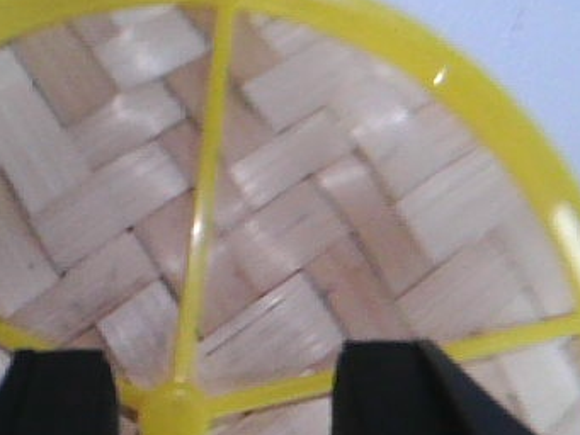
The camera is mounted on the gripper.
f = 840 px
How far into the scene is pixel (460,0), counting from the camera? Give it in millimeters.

roughly 340 mm

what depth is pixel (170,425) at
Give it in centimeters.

roughly 20.1 cm

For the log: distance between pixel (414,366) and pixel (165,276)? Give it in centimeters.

roughly 10.9 cm

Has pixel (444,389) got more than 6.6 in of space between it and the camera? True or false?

false

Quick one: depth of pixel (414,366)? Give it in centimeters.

roughly 10.8 cm

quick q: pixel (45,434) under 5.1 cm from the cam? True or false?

false

